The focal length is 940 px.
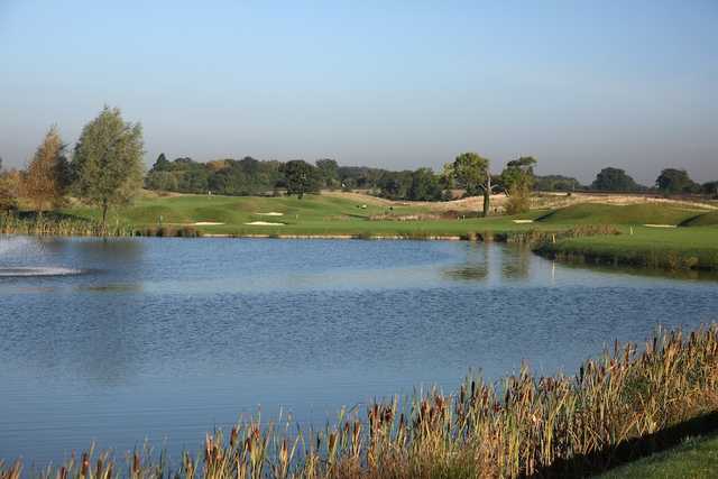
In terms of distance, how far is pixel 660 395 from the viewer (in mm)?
15102

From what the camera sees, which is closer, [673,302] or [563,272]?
[673,302]

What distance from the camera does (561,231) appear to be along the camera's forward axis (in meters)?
79.2

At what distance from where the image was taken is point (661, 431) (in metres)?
14.2

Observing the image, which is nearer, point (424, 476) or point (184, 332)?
point (424, 476)

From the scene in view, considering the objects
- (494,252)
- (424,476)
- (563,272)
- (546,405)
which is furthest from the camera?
(494,252)

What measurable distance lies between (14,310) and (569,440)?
930 inches

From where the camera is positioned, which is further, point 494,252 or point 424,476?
point 494,252

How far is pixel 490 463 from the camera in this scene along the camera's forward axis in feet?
37.6

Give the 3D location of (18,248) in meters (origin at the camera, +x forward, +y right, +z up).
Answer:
(64.38, -23.32, -0.61)

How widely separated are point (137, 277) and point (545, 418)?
33.9 meters

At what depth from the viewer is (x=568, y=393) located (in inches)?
554

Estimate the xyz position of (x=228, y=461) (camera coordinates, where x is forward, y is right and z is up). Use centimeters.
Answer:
(1100, -153, -260)

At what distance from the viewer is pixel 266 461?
520 inches

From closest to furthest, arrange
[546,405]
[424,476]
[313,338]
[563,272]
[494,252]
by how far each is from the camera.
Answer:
[424,476], [546,405], [313,338], [563,272], [494,252]

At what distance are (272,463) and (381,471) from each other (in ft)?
6.17

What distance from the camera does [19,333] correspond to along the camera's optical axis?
86.6 feet

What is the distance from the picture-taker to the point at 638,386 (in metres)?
16.6

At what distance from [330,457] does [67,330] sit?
18.2 meters

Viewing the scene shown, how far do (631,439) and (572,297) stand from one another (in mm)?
24911

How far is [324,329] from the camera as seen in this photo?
93.2 ft

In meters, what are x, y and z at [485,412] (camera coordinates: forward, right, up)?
(14.52, 1.95, -2.67)

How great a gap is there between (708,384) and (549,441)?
5802 millimetres
